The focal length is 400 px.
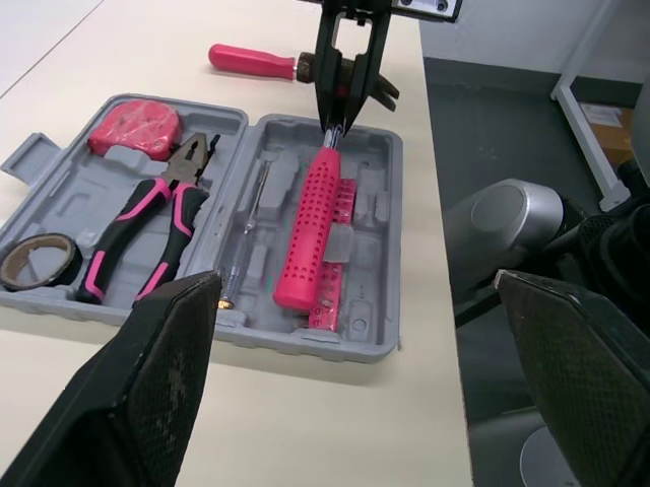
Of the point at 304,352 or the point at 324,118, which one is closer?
the point at 304,352

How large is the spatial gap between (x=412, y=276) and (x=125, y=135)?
0.236m

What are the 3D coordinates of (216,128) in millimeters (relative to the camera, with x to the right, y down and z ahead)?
(-94, -96, 333)

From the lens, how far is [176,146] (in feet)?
1.012

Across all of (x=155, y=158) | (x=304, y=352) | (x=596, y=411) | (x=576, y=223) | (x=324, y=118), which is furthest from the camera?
(x=576, y=223)

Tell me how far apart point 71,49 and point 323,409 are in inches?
17.35

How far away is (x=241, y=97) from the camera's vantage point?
1.226 ft

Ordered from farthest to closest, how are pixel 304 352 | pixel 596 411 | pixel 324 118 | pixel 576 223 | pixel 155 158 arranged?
pixel 576 223
pixel 155 158
pixel 324 118
pixel 304 352
pixel 596 411

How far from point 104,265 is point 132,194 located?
0.058 meters

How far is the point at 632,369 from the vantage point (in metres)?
0.059

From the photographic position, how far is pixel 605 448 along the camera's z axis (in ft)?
0.209

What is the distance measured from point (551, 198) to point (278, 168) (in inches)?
10.48

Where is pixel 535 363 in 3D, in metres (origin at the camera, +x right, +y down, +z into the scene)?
(0.044, 0.026, 0.085)

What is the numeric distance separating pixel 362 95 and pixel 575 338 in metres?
0.210

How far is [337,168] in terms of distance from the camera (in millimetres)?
244

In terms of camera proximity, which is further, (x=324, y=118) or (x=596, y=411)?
(x=324, y=118)

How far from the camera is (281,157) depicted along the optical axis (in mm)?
300

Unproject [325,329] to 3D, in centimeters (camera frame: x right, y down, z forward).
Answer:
(-0.2, 4.7, 21.7)

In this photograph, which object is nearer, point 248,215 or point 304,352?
point 304,352

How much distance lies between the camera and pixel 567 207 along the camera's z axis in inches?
14.89

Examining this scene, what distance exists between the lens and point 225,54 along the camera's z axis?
0.388m

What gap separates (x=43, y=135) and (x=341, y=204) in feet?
0.695

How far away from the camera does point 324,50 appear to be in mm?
239
